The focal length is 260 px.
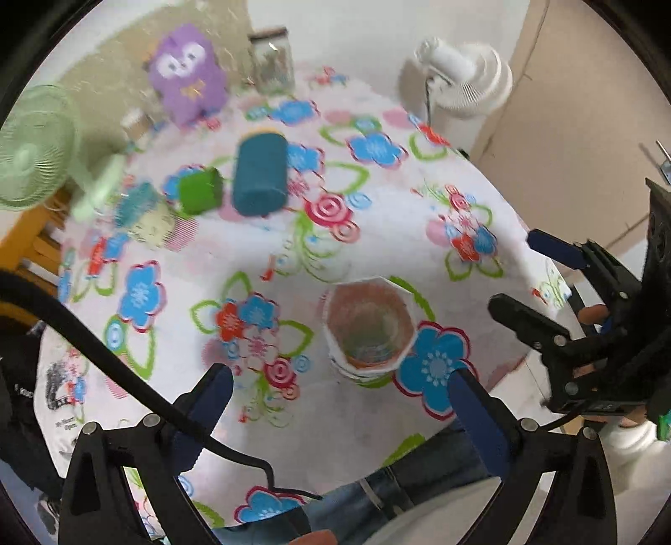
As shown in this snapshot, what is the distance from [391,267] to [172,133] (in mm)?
491

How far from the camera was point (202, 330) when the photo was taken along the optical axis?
239 millimetres

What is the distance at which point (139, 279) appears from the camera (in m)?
0.259

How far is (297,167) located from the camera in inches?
12.11

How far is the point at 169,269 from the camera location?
262 mm

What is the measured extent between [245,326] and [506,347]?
0.895ft

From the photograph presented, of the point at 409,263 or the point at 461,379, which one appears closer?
the point at 461,379

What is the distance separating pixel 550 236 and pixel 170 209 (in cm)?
40.2

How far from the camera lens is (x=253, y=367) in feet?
0.749

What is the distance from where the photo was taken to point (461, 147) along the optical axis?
1.156 meters

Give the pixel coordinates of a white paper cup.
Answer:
(369, 331)

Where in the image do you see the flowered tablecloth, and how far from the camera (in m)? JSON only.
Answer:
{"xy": [378, 218], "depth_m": 0.279}

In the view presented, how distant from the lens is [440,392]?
218mm

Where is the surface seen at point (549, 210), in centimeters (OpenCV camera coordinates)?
(96.8, -37.6, 84.2)

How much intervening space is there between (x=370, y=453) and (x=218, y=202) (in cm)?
32.1

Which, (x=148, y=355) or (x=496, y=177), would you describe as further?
(x=496, y=177)

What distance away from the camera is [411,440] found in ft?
0.670

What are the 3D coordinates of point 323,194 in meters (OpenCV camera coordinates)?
(-0.018, -0.117, 0.291)
